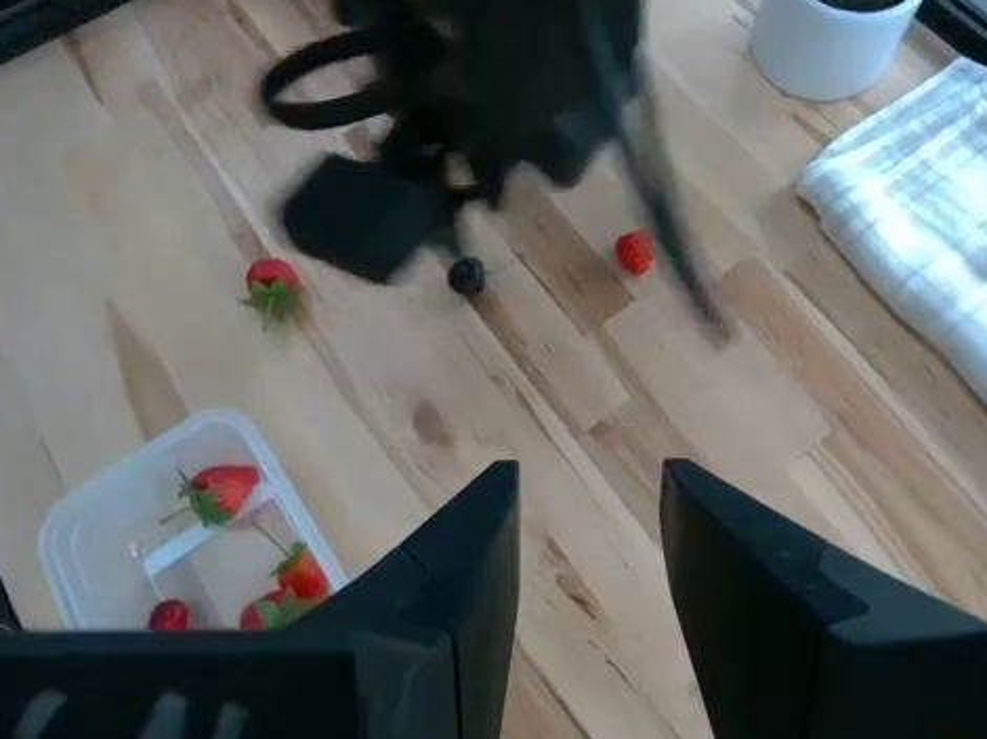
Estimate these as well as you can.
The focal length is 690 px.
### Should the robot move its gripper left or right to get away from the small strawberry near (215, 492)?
Right.

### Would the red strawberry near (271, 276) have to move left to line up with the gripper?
No.

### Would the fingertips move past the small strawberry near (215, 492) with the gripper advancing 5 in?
No.

